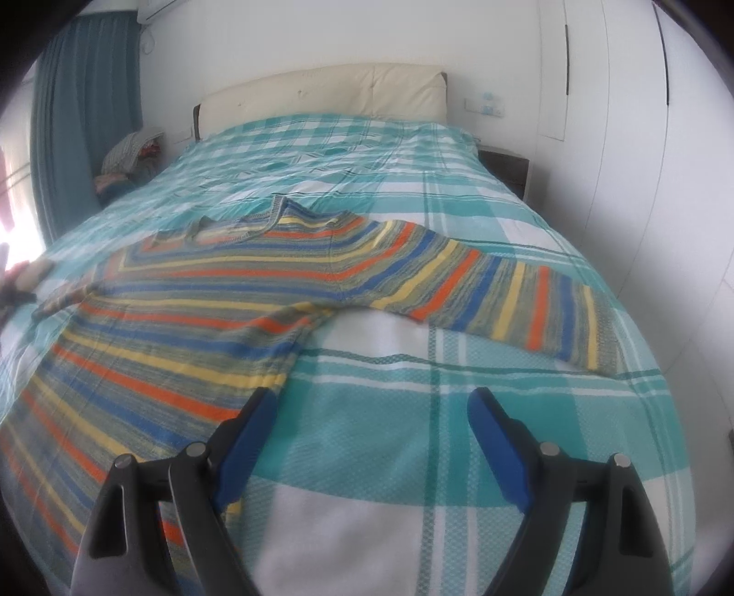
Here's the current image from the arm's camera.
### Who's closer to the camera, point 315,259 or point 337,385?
Point 337,385.

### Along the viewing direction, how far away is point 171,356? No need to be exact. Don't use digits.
Eighteen centimetres.

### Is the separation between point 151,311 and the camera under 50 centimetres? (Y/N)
Y.

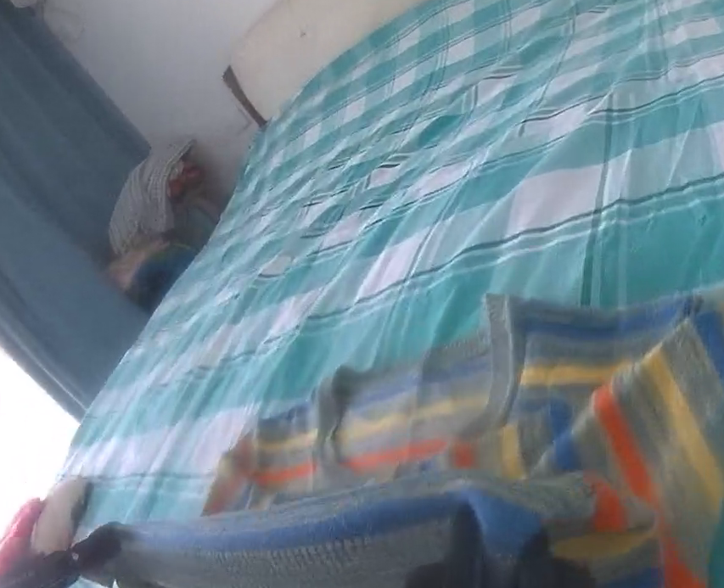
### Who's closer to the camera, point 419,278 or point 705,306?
Point 705,306.

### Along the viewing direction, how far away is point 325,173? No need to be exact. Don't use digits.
One hundred nineteen centimetres.

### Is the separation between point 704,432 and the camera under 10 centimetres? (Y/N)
N.

